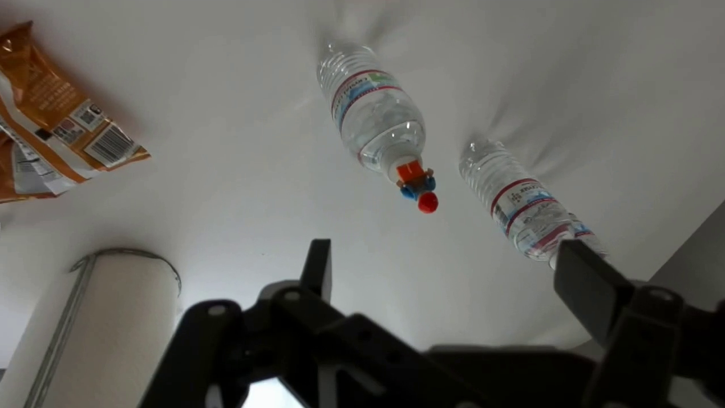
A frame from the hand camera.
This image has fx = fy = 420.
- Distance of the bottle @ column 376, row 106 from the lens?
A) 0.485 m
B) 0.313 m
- B
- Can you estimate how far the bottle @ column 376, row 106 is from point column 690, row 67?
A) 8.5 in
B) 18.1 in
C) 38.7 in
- B
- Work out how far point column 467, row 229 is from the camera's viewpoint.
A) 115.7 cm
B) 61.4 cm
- B
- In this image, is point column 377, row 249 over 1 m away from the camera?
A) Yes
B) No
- B
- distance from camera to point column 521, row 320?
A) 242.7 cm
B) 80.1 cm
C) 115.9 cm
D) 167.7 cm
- B
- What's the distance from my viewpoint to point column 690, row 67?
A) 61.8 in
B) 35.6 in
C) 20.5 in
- C
